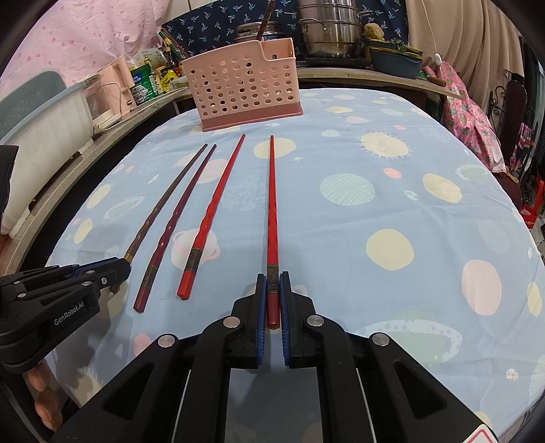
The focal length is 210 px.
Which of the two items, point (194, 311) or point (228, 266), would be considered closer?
point (194, 311)

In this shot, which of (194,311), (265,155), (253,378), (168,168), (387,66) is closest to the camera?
(253,378)

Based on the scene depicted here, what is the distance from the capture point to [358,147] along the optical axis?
22.1 cm

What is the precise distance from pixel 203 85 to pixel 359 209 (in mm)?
315

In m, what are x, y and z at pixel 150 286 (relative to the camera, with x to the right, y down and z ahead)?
(-0.096, 0.044, 0.139)

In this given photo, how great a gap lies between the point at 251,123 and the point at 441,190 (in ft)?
0.96

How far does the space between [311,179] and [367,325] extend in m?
0.14

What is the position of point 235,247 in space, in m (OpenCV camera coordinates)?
(-0.028, 0.014, 0.154)

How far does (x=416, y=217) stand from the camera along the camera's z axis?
14.1cm

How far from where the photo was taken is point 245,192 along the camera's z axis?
195mm

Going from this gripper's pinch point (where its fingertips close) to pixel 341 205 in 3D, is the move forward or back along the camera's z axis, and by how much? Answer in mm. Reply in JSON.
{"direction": "forward", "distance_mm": 35}

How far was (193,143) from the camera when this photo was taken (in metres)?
0.31

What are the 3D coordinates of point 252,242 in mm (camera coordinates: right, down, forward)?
(-16, 10, 154)

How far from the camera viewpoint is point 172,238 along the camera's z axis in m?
0.17

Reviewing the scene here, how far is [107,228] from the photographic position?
20.3 centimetres

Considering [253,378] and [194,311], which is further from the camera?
[194,311]

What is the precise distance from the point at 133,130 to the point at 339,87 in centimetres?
66.1

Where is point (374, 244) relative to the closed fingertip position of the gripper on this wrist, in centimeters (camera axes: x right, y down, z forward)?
(6.8, -2.6, 0.5)

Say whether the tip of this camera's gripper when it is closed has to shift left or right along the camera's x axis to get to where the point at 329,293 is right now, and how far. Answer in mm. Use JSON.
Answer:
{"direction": "right", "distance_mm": 32}

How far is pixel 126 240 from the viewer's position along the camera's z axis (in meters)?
0.18

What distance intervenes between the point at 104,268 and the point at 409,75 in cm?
99.3

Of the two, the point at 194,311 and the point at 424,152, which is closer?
the point at 194,311

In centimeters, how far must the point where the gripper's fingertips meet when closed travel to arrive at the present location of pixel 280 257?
2.1

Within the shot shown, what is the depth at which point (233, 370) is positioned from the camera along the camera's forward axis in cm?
9.5

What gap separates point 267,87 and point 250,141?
0.365ft

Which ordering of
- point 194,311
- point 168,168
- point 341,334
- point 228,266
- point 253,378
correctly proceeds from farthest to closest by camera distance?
1. point 168,168
2. point 228,266
3. point 194,311
4. point 253,378
5. point 341,334

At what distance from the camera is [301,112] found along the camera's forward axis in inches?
12.67
